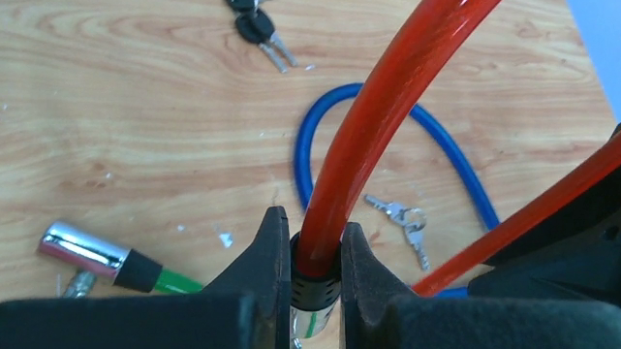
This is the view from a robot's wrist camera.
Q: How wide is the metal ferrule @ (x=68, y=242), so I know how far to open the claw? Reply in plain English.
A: Roughly 16mm.
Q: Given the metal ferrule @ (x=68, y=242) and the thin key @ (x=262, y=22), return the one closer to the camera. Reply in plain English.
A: It looks like the metal ferrule is nearer.
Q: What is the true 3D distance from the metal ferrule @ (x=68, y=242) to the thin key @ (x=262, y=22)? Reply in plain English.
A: It comes to 206mm.
